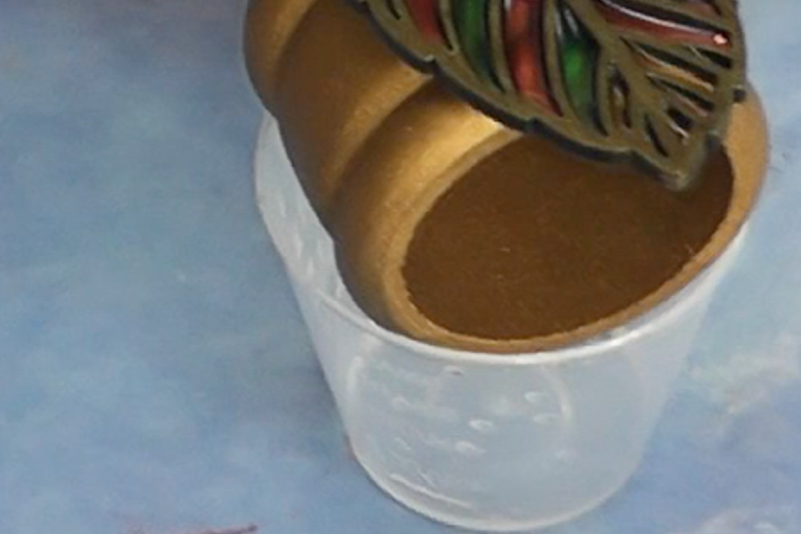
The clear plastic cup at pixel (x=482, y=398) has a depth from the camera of 26.9 centimeters.
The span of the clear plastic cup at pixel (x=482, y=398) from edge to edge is 3.4 centimeters.
